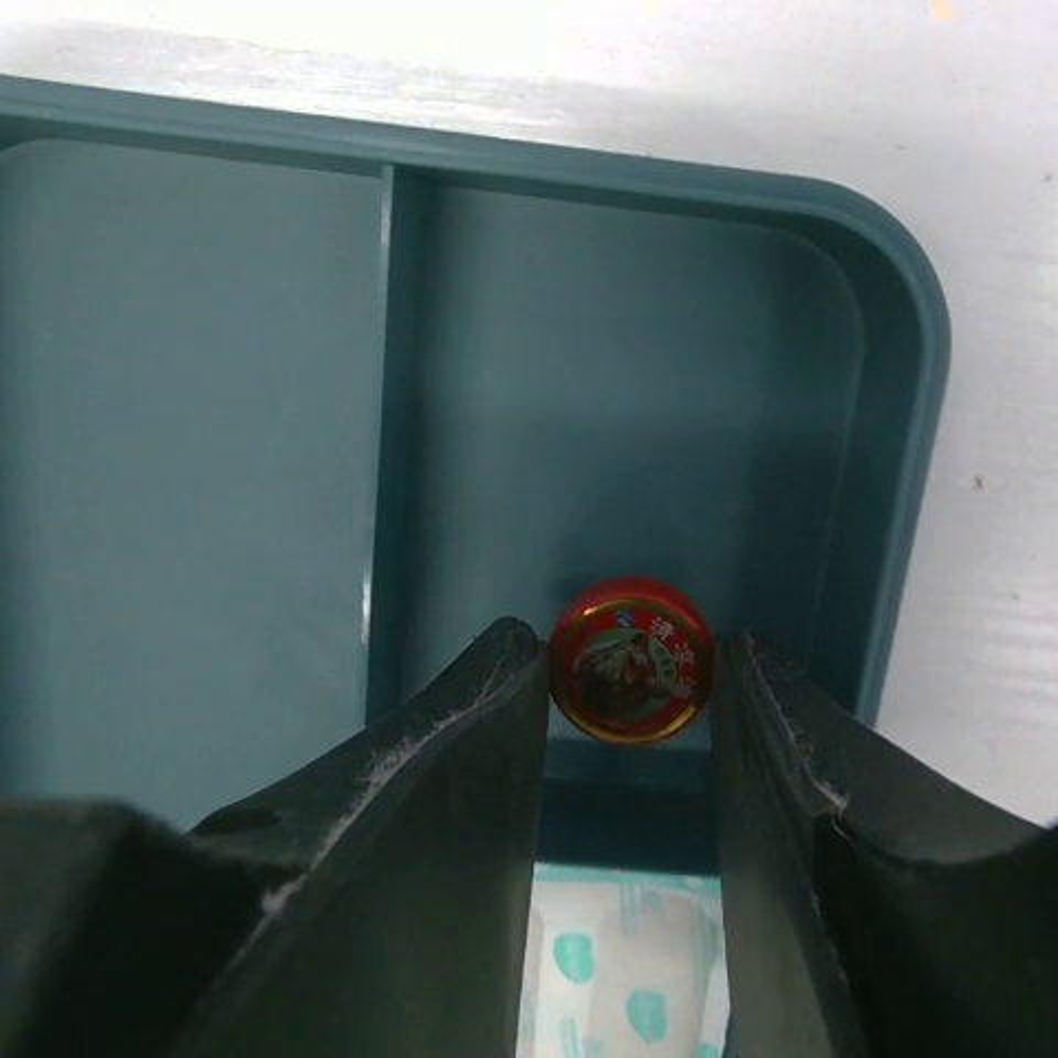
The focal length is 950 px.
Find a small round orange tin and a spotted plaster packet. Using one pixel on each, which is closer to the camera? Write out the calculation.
Small round orange tin: at (629, 640), depth: about 14.1 cm
Spotted plaster packet: at (622, 959), depth: about 17.9 cm
Depths: 14.1 < 17.9
Closer to the camera: small round orange tin
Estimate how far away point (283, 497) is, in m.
0.160
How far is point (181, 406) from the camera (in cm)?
15.6
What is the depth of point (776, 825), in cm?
7.4
